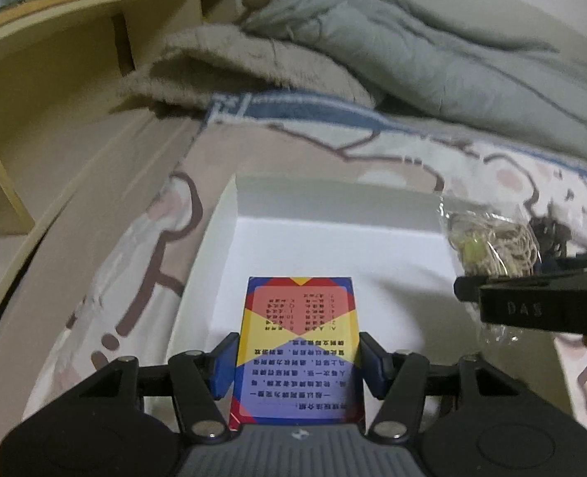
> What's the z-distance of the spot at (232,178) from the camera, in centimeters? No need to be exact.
29cm
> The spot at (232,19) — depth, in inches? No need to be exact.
34in
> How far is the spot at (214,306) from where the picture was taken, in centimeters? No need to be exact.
24cm
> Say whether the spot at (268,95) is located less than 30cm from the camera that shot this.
no
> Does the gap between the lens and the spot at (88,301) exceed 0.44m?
no
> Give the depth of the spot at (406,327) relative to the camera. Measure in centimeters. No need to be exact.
23cm
